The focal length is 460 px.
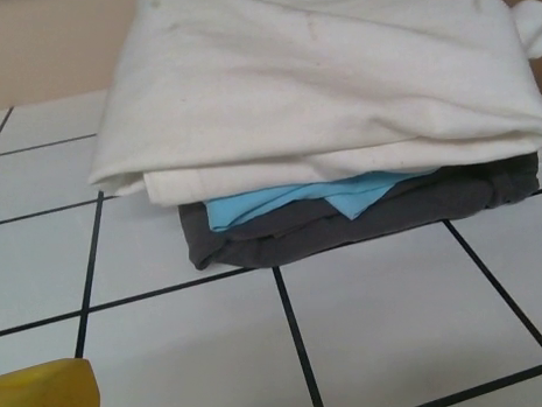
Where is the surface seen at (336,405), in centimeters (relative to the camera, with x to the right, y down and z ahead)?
(2.6, 8.1, 18.1)

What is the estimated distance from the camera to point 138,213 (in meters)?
0.303

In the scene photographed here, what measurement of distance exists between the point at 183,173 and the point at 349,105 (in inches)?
3.21

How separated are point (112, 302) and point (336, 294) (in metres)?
0.116

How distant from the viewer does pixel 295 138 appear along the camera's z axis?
208 millimetres

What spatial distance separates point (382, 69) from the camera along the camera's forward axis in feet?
0.741

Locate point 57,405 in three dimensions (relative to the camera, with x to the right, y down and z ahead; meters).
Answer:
(-0.038, 0.036, 0.084)

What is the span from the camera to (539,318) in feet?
0.642

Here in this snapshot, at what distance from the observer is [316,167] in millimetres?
218

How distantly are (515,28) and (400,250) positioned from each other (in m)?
0.128

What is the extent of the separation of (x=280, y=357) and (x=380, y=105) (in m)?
0.121

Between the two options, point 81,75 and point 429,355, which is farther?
point 81,75

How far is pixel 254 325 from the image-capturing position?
21.8 cm

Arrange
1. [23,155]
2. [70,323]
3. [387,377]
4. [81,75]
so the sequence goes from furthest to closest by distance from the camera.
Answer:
[81,75] > [23,155] > [70,323] > [387,377]

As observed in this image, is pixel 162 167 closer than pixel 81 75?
Yes

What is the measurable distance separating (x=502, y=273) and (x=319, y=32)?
15.6 cm

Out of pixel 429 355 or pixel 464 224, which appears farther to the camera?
pixel 464 224

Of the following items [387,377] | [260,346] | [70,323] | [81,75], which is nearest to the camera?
[387,377]

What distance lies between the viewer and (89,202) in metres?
0.320

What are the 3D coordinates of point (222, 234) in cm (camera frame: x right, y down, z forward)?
(-2.4, 1.6, 23.5)

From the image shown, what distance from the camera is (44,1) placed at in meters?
0.424

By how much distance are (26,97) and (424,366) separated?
445 mm

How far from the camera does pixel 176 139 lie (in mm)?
213
